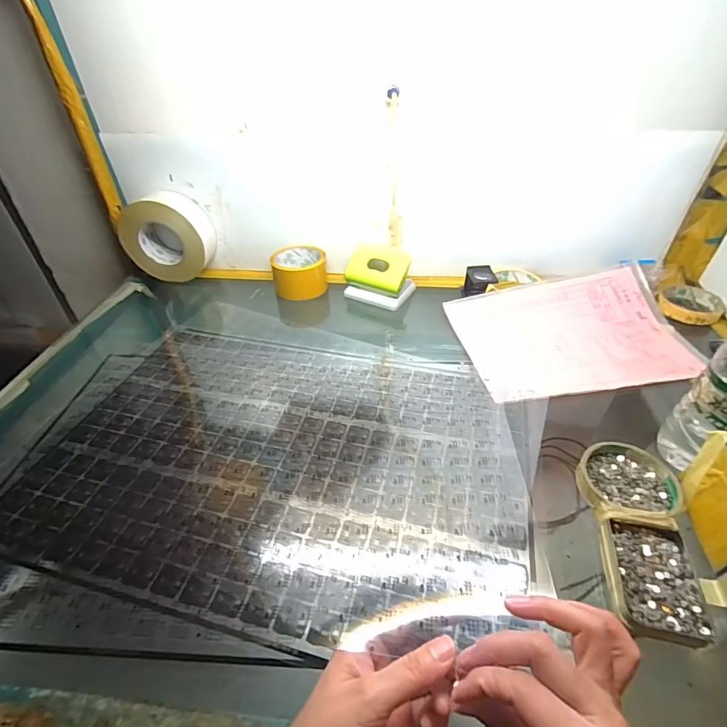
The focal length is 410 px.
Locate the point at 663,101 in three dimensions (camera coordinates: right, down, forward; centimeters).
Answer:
(55.2, -48.2, 74.8)

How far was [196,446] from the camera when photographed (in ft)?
1.462

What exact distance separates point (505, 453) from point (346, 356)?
246mm

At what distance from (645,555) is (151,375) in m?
0.572

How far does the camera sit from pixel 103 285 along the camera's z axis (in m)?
0.903

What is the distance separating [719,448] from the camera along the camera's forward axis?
1.139 ft

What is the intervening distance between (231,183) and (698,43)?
0.824 m

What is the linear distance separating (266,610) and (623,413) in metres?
0.922

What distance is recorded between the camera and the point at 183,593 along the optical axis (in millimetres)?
329

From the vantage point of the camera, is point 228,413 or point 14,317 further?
point 14,317

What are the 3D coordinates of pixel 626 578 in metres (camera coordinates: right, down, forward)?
(0.213, 0.174, 0.328)

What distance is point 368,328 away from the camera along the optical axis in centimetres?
80.7

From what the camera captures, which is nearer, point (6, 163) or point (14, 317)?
point (6, 163)

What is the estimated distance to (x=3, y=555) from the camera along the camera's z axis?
353mm

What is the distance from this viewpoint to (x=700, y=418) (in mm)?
382

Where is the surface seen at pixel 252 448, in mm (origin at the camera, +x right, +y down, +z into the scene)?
(-121, 93, 443)

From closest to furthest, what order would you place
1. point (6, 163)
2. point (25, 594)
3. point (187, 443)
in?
point (25, 594), point (187, 443), point (6, 163)

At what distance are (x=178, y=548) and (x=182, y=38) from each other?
2.713ft

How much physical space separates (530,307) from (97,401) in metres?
0.618

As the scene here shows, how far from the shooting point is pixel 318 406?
1.606ft

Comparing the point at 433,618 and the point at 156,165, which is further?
the point at 156,165

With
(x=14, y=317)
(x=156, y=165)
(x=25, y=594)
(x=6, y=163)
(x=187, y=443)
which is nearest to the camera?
(x=25, y=594)

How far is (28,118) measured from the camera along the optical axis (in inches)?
28.03
